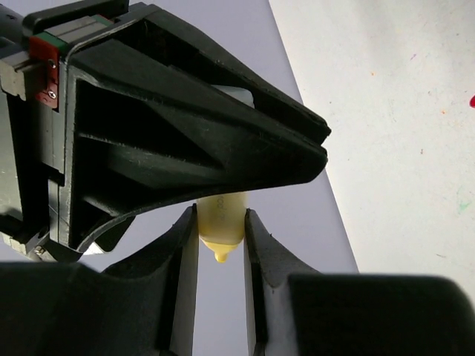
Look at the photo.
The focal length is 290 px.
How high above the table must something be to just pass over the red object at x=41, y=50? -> Approximately 235 millimeters.
